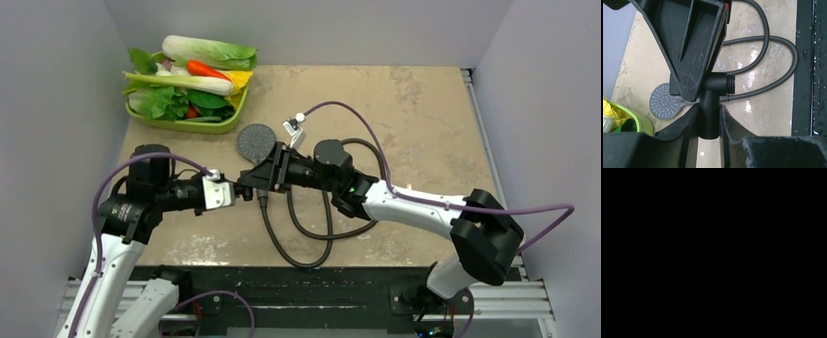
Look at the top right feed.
- sideways alignment to the pipe fitting at (x=715, y=85): right by 0.7 cm
- camera depth of the pipe fitting at (x=715, y=85): 12.2 cm
